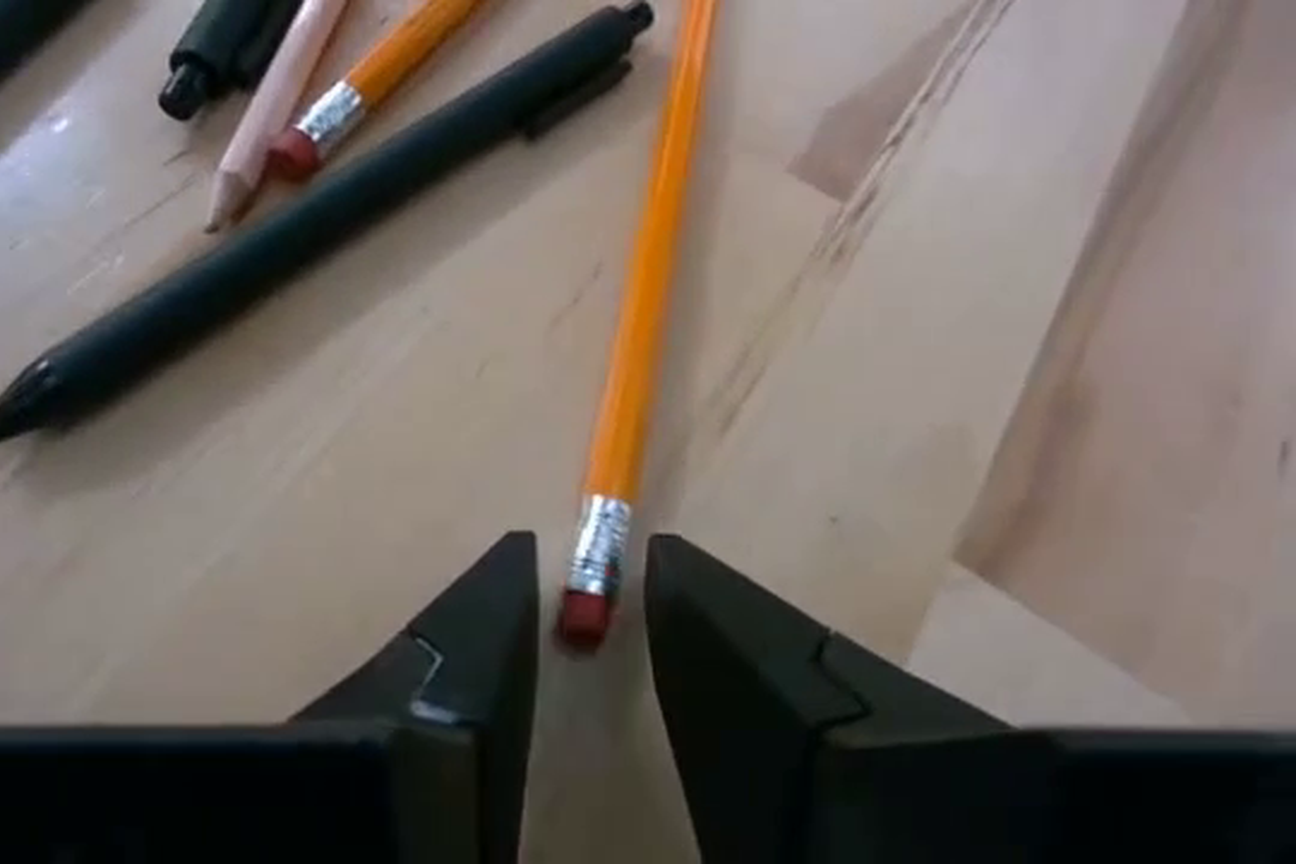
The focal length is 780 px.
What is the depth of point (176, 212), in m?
0.14
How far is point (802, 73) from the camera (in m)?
0.17
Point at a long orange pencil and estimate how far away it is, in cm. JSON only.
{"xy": [646, 313], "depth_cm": 13.3}
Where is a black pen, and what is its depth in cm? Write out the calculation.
Location: (325, 205)
Opposite edges: (299, 198), (332, 251)
Size in pixels = √((332 - 299)² + (251 - 198)²) = 62 px
True size ≈ 1.0 cm
Distance = focal length · true size / size in pixels = 780 · 1.0 / 62 = 12.6 cm
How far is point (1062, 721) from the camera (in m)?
0.12
